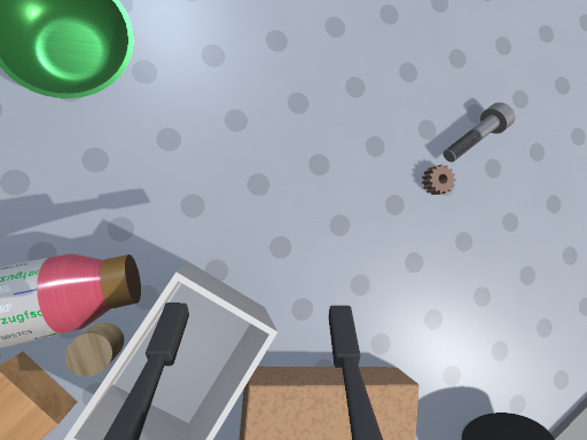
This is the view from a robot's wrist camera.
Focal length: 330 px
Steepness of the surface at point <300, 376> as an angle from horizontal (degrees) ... 90°
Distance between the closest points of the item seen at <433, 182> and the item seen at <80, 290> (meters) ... 0.22 meters
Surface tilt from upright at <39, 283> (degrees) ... 65°
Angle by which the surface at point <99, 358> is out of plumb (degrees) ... 90°
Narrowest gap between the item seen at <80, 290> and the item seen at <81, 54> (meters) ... 0.09 meters
